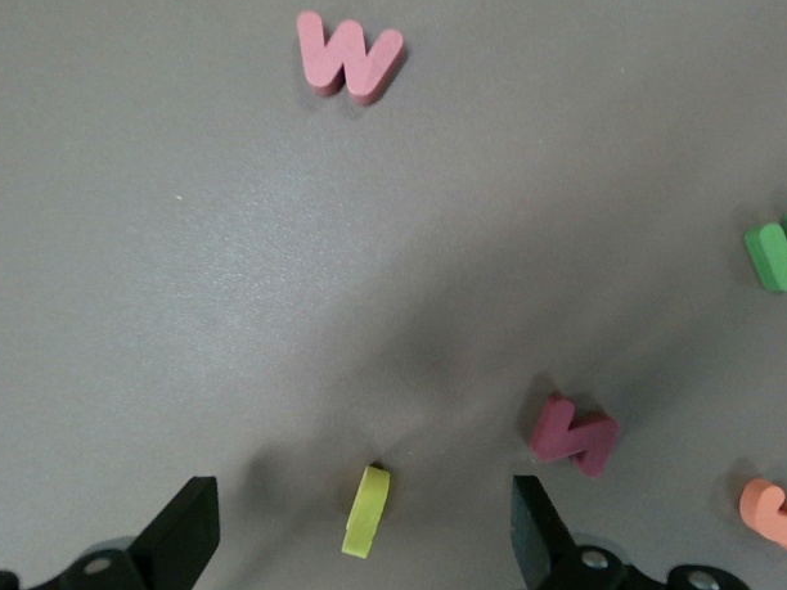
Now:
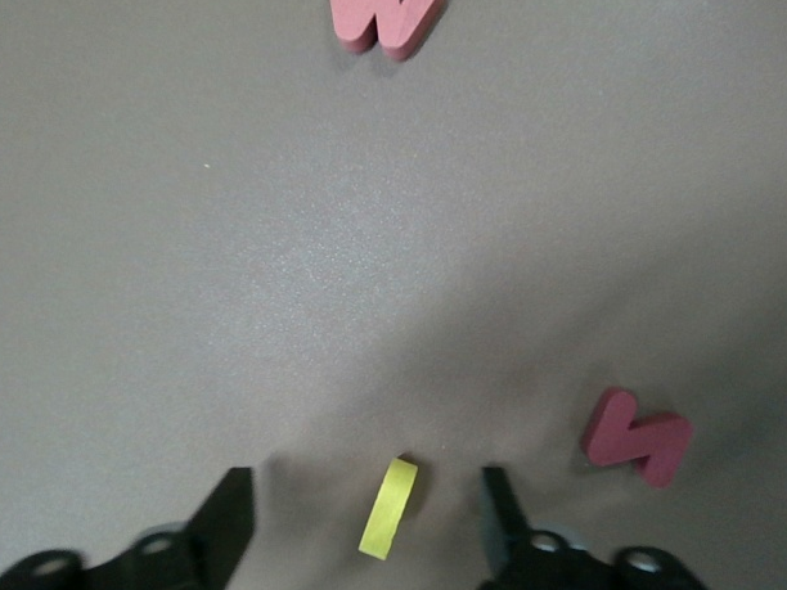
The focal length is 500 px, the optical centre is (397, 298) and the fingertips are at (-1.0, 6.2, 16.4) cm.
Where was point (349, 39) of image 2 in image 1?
[318, 85]
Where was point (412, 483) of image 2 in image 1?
[388, 488]
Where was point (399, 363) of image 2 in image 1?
[368, 380]
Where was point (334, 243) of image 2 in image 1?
[307, 272]
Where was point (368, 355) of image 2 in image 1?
[340, 373]
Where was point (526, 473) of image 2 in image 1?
[484, 471]
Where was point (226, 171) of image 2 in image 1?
[199, 203]
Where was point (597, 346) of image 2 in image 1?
[540, 359]
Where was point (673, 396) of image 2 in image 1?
[601, 400]
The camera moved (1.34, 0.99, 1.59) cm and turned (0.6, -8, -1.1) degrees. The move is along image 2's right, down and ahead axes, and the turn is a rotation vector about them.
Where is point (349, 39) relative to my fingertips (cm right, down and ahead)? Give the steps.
In image 1: (318, 85)
Lens distortion: small
With the camera's turn undone = (318, 85) rotated by (-0.6, 8, 1.1) degrees = (393, 93)
Parallax in y = 93 − 39 = 54 px
Pixels from centre = 93 − 298 = -205 px
Depth = (focal length × move down − pixels from centre × move ahead) ÷ parallax = (500 × 0.99 − (-205) × 1.59) ÷ 54 = (495 − (-325.95)) ÷ 54 = 820.95 ÷ 54 = 15.2 cm
Right of the camera = (x − centre x) × depth ÷ focal length = (349 − 397) × 15.2 ÷ 500 = -1.5 cm
Down from the camera = (y − centre y) × depth ÷ focal length = (39 − 298) × 15.2 ÷ 500 = -7.9 cm
Offset = (right, down, depth) − fingertips = (-1.5, -7.9, 15.2) − (-1.0, 6.2, 16.4) = (-0.5, -14.1, -1.2) cm
Would closing now pinch that exact spot? no
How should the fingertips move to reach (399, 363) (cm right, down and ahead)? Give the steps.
In image 1: (368, 380)
Lens distortion: small
With the camera's turn undone = (368, 380) rotated by (-0.6, 8, 1.1) degrees = (436, 386)
Parallax in x = 436 − 399 = 37 px
Pixels from centre = 436 − 397 = 39 px
Depth = (focal length × move right − pixels from centre × move ahead) ÷ parallax = (500 × 1.34 − 39 × 1.59) ÷ 37 = (670 − 62.01) ÷ 37 = 607.99 ÷ 37 = 16.4 cm
Right of the camera = (x − centre x) × depth ÷ focal length = (399 − 397) × 16.4 ÷ 500 = 0.1 cm
Down from the camera = (y − centre y) × depth ÷ focal length = (363 − 298) × 16.4 ÷ 500 = 2.1 cm
Offset = (right, down, depth) − fingertips = (0.1, 2.1, 16.4) − (-1.0, 6.2, 16.4) = (1.1, -4.1, 0.0) cm
Would closing now pinch that exact spot? no
